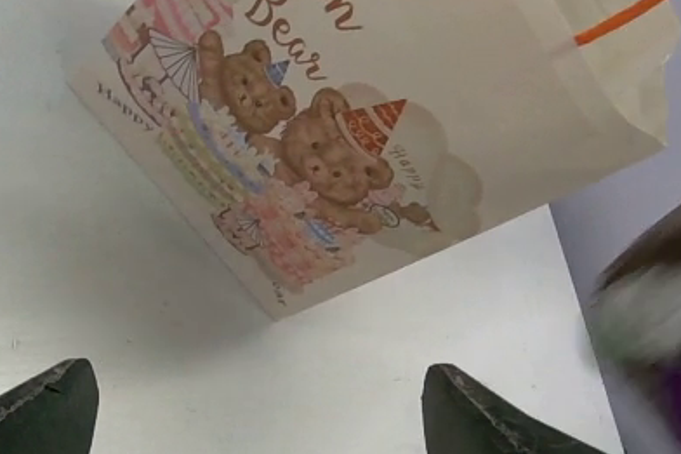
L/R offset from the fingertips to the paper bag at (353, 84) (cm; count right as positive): 3.8
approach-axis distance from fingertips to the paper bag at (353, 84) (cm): 19.7
